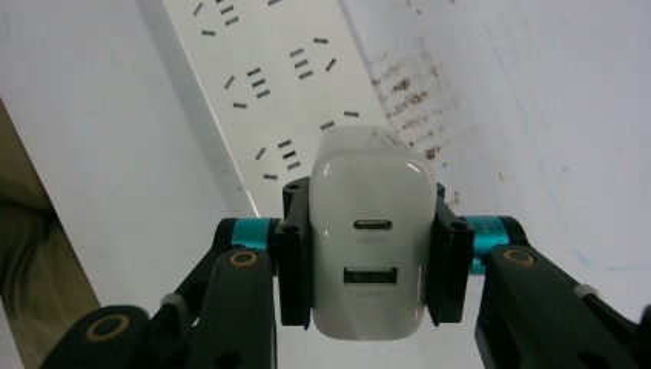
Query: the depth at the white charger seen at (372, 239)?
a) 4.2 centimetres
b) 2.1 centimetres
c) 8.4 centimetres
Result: c
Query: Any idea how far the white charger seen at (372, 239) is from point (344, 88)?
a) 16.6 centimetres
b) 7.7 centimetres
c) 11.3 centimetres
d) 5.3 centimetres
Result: c
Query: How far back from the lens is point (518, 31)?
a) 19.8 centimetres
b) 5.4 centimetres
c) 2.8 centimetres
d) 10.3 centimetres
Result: a
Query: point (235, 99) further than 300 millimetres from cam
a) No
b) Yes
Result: a
